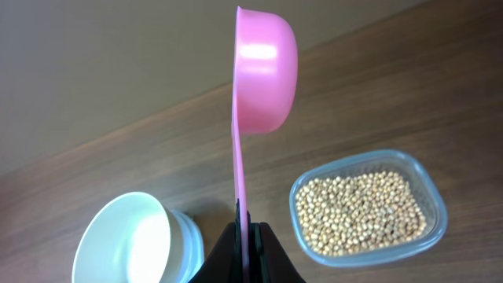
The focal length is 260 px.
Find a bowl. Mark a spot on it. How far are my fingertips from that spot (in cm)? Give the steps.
Where the fingertips would meet: pixel (248, 234), depth ≈ 9.5 cm
Bowl: pixel (380, 160), depth ≈ 31.3 cm
Ahead = object depth - fingertip depth = 31.3 - 9.5 = 21.8 cm
Right of the fingertips ≈ 16.2 cm
Down from the fingertips ≈ -1.1 cm
Straight-line distance = sqrt(ahead^2 + right^2 + down^2) = sqrt(21.8^2 + 16.2^2 + (-1.1)^2) = 27.2 cm
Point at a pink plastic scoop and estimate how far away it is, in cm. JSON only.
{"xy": [266, 46], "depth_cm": 11.1}
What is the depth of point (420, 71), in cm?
41.8
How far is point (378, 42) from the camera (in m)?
0.475
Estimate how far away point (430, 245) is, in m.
0.256
